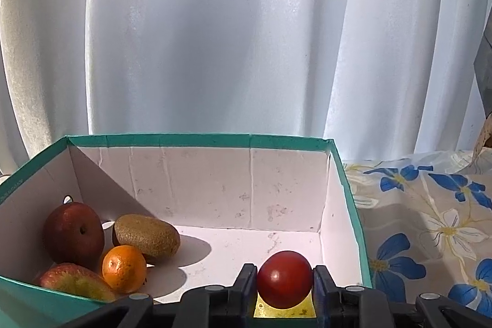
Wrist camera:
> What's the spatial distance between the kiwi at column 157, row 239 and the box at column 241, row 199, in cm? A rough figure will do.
10 cm
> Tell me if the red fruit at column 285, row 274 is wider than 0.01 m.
Yep
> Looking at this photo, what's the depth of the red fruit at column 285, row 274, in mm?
128 mm
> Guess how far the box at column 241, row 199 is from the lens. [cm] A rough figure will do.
35 cm
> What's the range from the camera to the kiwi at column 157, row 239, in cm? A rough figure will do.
30 cm
